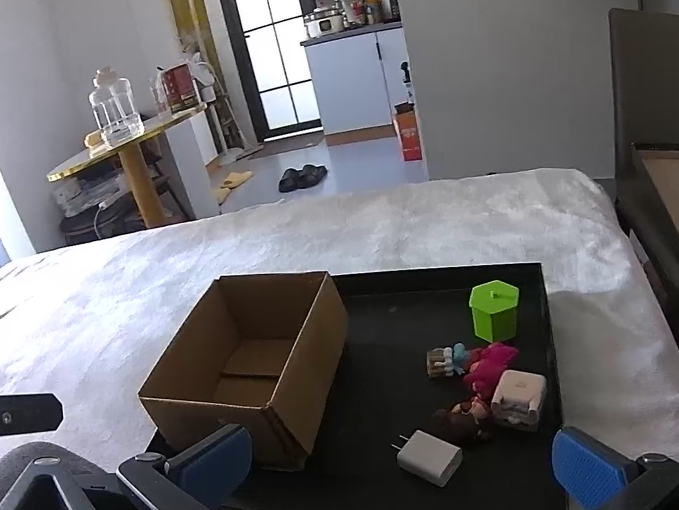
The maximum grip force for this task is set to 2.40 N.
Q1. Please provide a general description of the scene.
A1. The photograph shows an indoor living space in which a black tray holding assorted objects lies on a white covered surface, with parts of a gripper visible at the lower edge. Behind it, a round-edged table stands to the left, and a doorway area contains dark slippers on the floor and a white cabinet with a dark countertop.

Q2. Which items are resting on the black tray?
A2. The tray holds an open cardboard box, a green hexagonal container, a white plug adapter, a pinkish-white cube-like object and several small toys.

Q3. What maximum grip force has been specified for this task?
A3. 2.40 N

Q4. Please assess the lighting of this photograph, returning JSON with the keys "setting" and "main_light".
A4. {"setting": "indoor", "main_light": "daylight"}

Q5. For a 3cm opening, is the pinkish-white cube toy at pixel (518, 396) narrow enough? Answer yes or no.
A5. no

